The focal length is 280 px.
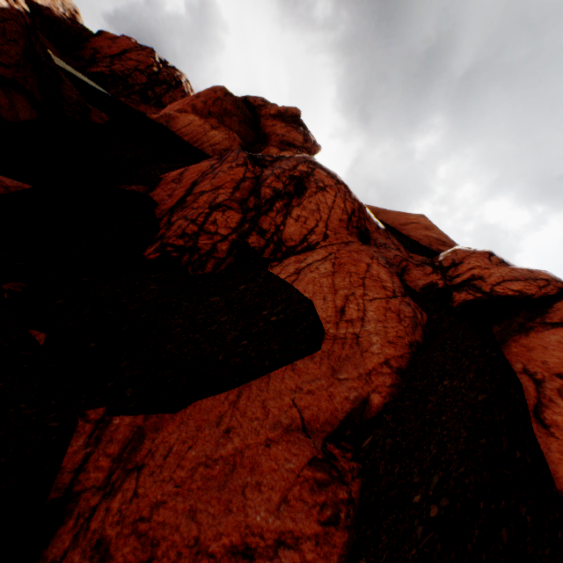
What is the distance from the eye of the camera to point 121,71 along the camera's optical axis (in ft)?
98.9

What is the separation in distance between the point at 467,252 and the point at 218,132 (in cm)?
1817

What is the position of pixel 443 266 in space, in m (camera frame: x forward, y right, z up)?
(6.50, 3.75, 0.34)

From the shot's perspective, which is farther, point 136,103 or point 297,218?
point 136,103

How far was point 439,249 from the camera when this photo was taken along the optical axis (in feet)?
30.8

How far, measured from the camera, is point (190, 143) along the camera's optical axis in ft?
62.6

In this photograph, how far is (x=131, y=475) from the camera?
279 centimetres

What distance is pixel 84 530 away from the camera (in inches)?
96.7

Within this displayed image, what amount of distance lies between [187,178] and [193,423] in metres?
6.59

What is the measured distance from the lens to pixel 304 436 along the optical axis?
10.7 ft

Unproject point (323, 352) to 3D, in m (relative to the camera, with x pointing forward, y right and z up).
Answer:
(4.22, 0.63, -1.06)

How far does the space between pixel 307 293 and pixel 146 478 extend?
347 centimetres

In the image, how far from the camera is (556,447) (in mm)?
3744

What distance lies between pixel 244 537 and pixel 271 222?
5104 mm

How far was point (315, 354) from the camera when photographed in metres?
4.19

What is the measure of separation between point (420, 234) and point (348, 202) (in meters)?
4.07

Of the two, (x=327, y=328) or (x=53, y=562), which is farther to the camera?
(x=327, y=328)

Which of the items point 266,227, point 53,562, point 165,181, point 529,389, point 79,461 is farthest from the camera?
point 165,181

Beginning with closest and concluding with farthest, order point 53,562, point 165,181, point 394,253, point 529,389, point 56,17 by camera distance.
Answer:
1. point 53,562
2. point 529,389
3. point 394,253
4. point 165,181
5. point 56,17

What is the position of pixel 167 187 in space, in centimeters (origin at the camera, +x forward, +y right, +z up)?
(789, -319, 263)

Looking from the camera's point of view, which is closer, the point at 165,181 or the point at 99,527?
the point at 99,527

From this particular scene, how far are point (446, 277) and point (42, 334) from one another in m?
7.28

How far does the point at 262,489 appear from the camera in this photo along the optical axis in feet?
8.93
